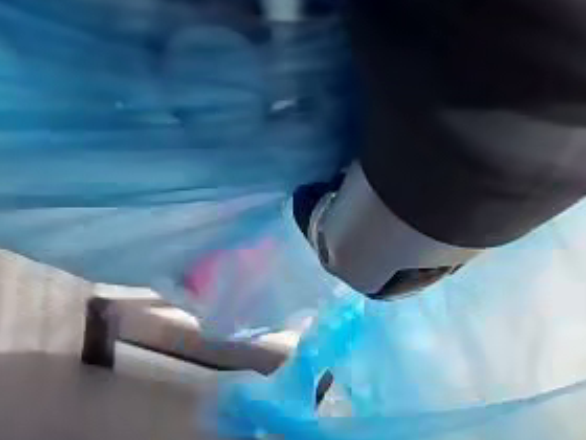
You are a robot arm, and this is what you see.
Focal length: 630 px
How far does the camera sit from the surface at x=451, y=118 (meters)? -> Approximately 0.083 m
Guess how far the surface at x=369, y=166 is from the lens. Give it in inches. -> Approximately 4.3 in
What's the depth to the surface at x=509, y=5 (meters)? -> Approximately 0.064 m
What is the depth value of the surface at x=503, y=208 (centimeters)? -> Approximately 10.2 cm
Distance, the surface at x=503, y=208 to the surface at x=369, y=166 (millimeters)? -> Approximately 24 mm
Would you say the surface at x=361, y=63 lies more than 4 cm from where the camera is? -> Yes
